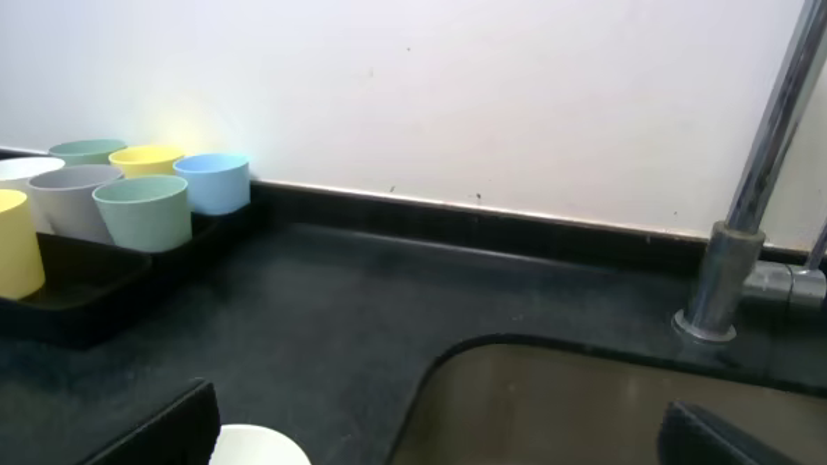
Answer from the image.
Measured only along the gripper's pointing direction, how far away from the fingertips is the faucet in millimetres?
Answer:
234
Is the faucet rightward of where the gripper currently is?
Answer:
yes
